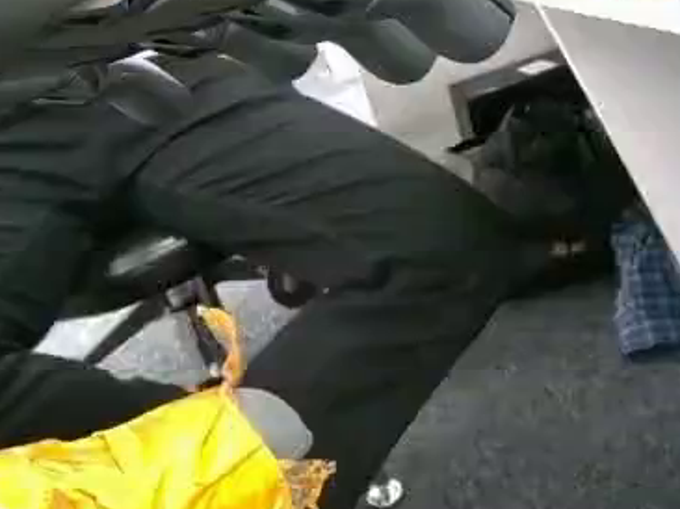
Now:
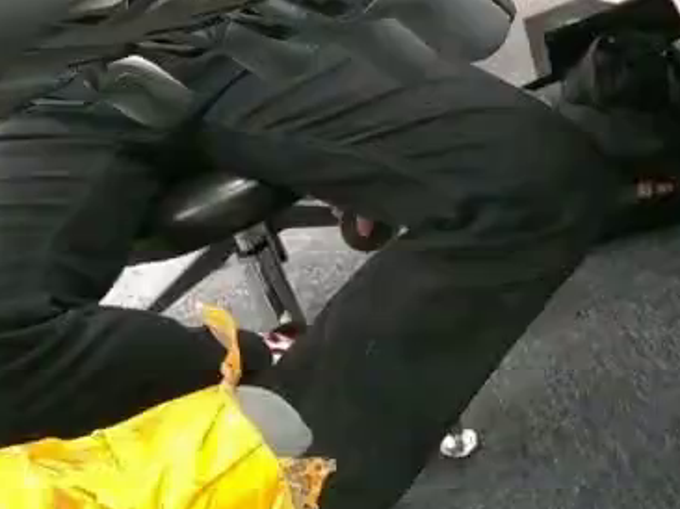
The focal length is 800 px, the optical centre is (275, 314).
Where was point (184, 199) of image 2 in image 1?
[116, 256]
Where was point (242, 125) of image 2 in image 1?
[174, 185]
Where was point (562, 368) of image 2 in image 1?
[482, 420]
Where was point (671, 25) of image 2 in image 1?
[578, 97]
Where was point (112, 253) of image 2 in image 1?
[47, 303]
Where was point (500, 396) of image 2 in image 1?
[425, 448]
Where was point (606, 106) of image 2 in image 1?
[520, 171]
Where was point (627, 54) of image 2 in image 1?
[540, 122]
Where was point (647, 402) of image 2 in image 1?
[561, 452]
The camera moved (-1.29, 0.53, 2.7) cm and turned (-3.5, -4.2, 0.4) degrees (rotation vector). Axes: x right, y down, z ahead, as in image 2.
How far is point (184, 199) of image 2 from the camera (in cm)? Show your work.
Same point in image 1: (116, 256)
Lens distortion: small
With the camera's turn undone = (116, 256) rotated by (3.5, 4.2, -0.4) degrees = (175, 208)
Parallax in x = 175 − 184 = -9 px, too small to triangulate
Estimated depth ≈ 79.6 cm
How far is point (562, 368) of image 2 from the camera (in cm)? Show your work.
Same point in image 1: (482, 420)
Lens distortion: small
With the camera's turn undone = (482, 420) rotated by (3.5, 4.2, -0.4) degrees = (545, 371)
Parallax in x = 545 − 562 = -17 px
Pixels from centre = 545 − 275 = 270 px
Depth = (focal length × move right − pixels from centre × move ahead) / parallax = (800 × (-1.29) − 270 × 2.7) / (-17) = (-1032 − 729) / (-17) = -1761 / (-17) = 103.6 cm
